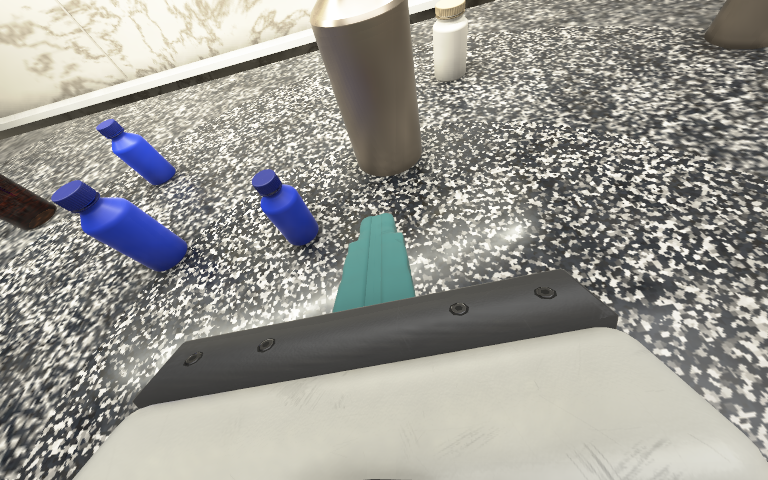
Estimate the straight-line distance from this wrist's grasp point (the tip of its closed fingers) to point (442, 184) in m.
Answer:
0.174

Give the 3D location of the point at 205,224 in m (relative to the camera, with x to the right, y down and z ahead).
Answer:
(-0.244, -0.021, 0.374)

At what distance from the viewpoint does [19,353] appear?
1.015 feet

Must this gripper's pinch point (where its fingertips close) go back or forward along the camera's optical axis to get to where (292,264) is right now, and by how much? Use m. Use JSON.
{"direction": "forward", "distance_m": 0.120}

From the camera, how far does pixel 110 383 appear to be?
267mm

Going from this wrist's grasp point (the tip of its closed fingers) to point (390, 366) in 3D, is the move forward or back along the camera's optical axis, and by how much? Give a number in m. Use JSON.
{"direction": "back", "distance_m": 0.129}

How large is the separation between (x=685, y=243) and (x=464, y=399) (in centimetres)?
31.3

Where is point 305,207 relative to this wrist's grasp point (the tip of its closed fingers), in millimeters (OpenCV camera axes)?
(-83, -29, 110)

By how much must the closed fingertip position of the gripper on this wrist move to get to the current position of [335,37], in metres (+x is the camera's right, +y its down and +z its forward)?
(-0.039, -0.168, 0.049)

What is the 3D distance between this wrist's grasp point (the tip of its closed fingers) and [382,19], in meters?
0.181

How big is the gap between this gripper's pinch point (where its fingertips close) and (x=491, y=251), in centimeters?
13.7

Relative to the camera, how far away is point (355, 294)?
0.332ft

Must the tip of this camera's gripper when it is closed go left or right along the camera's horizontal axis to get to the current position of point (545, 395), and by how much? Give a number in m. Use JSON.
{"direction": "right", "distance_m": 0.028}

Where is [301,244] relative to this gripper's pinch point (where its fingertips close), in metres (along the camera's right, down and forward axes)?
(-0.093, 0.011, 0.129)

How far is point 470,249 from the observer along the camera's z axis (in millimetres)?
273

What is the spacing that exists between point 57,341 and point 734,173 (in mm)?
732

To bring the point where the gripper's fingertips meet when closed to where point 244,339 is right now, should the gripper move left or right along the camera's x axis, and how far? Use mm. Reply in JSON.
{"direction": "left", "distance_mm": 36}

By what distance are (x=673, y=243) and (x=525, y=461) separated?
1.015 ft

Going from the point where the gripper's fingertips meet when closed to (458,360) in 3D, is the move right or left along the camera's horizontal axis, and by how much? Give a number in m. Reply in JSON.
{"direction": "right", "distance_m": 0.017}

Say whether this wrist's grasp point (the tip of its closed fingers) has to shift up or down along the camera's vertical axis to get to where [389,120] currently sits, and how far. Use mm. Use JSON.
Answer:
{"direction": "up", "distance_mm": 123}
